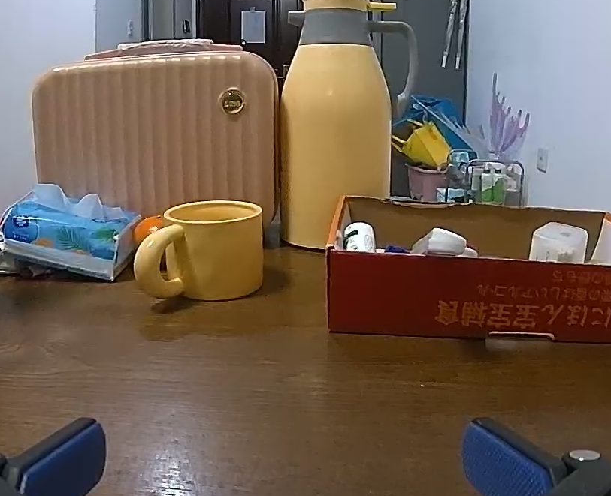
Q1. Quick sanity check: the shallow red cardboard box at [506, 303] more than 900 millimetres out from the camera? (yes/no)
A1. No

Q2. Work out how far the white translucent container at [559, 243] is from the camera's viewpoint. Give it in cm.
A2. About 43.6 centimetres

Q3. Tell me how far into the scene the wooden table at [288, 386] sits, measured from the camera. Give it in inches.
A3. About 14.7 inches

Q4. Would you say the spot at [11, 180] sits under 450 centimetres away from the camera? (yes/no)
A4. Yes

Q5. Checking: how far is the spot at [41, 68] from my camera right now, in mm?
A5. About 2647 millimetres

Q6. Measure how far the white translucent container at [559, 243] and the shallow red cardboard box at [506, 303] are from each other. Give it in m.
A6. About 0.071 metres

